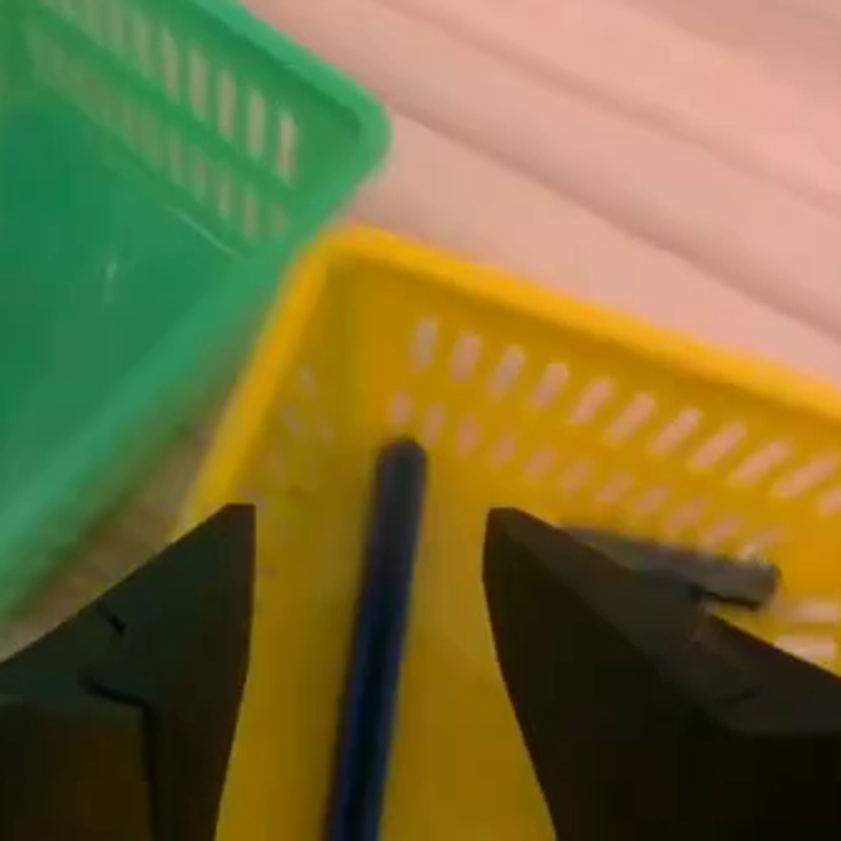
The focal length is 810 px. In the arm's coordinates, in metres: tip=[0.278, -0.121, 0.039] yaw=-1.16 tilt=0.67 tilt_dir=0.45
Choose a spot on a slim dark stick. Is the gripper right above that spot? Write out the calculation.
Slim dark stick: pixel (379, 618)
Going straight down, the gripper lands at: (374, 563)
Offset right in the image ~ 0.000 m
Offset up in the image ~ -0.009 m
Image right, in the arm's axes = (cos(yaw), sin(yaw)) = (cos(-1.16), sin(-1.16)) = (0.399, -0.917)
Image up, in the arm's axes = (-sin(yaw), cos(yaw)) = (0.917, 0.399)
Move = offset right * image right + offset up * image up = 0.000 * (0.399, -0.917) + (-0.009) * (0.917, 0.399) = (-0.008, -0.004) m
Target = tip + move = (0.278, -0.121) + (-0.008, -0.004) = (0.270, -0.125) m
Length of the move = sqrt((-0.008)**2 + (-0.004)**2) = 0.009 m
Lined up (within 0.02 m)? 0.009 < 0.02, so yes
